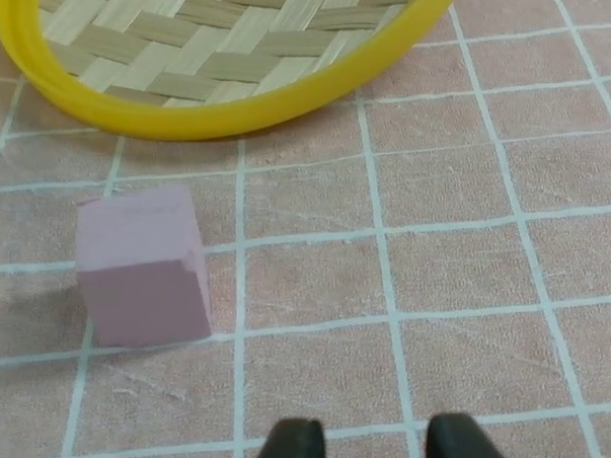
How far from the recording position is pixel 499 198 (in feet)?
1.052

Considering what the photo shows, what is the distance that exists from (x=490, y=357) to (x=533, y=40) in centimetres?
17.9

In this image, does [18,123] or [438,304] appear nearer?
[438,304]

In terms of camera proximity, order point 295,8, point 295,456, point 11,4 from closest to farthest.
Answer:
point 295,456 → point 295,8 → point 11,4

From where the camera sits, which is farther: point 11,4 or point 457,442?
point 11,4

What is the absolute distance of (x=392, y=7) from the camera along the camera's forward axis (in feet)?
1.197

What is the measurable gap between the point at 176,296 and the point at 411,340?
0.072 metres

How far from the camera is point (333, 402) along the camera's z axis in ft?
0.861

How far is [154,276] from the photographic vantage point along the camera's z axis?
265 millimetres

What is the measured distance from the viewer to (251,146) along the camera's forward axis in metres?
0.356

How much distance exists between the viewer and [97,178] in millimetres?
349

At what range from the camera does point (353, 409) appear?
0.260m

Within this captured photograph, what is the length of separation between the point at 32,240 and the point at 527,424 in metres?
0.181

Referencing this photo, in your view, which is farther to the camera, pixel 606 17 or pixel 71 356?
pixel 606 17

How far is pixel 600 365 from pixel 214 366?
0.373 ft

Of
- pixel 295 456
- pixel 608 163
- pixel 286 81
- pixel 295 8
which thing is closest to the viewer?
pixel 295 456

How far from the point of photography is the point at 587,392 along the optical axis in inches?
10.09

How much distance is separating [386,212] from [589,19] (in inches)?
6.06

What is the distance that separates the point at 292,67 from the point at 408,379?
153mm

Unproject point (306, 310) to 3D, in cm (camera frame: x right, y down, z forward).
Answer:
(0.0, 2.6, 29.0)

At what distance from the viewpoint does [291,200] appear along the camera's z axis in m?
0.328

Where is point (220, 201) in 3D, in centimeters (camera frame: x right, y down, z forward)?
(-3.1, -1.0, 33.1)

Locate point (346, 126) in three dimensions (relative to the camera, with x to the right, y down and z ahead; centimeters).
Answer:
(1.6, -4.0, 36.0)
